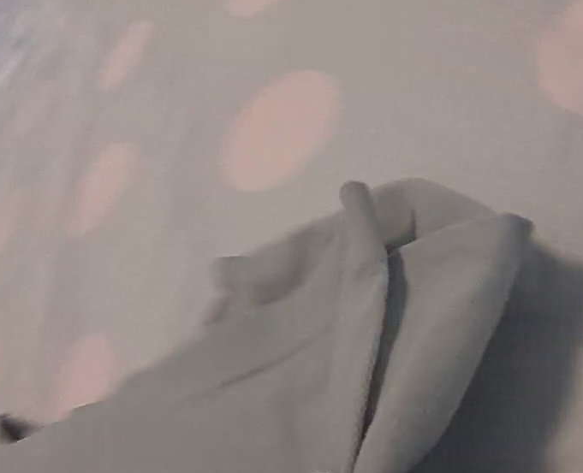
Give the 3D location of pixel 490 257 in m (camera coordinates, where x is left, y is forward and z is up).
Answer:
(-0.049, 0.153, -0.004)

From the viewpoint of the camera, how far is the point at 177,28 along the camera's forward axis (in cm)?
46.3

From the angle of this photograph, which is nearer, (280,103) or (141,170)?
(280,103)

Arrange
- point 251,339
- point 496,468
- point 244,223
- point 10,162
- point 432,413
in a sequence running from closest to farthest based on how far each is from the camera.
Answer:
point 432,413, point 496,468, point 251,339, point 244,223, point 10,162

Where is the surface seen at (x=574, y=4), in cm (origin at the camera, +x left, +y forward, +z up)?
(-10.9, 22.8, 9.8)

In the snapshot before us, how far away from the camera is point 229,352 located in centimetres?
22.4

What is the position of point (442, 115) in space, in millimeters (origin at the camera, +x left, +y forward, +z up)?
(-59, 251, 50)

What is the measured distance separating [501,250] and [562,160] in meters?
0.073

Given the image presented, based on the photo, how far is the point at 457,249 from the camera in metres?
0.161

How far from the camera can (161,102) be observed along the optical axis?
426 millimetres

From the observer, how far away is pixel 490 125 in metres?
0.232

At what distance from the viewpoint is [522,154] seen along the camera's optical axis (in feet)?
0.713

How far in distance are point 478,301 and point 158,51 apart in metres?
0.385

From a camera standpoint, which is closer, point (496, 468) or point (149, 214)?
point (496, 468)

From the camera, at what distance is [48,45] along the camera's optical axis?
0.719 m

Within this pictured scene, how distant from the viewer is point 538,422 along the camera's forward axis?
174 mm

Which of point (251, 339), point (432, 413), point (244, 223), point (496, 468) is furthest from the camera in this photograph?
point (244, 223)

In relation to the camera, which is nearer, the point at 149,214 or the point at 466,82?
the point at 466,82

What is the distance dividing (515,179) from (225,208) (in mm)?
155

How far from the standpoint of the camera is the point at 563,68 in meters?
0.220

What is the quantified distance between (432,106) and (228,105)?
14.4cm

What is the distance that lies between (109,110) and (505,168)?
1.157 ft

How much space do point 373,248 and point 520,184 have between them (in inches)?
2.79
